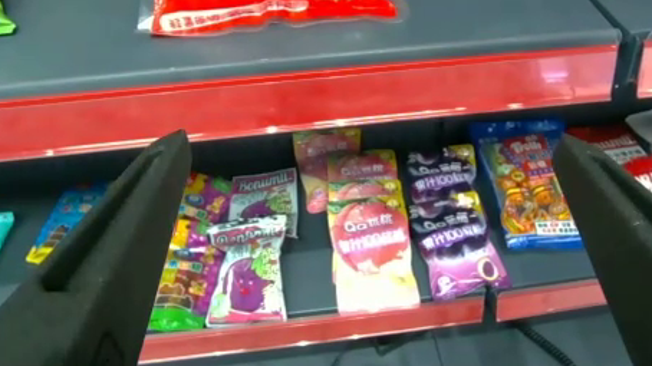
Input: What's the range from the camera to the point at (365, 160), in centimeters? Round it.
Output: 76 centimeters
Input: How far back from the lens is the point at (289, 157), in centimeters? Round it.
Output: 78 centimeters
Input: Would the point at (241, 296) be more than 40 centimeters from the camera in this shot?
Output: Yep
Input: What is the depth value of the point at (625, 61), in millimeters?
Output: 322 millimeters
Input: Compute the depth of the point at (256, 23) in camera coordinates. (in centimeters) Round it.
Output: 33 centimeters
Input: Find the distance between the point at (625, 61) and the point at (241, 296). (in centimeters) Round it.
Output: 51 centimeters
